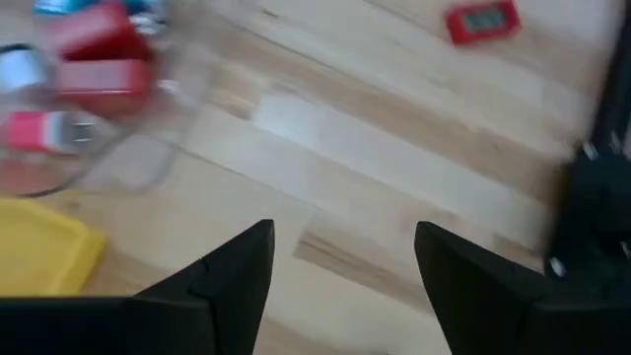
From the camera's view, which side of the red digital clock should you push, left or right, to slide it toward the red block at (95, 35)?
Right
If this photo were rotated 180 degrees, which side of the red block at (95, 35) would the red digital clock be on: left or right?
Left
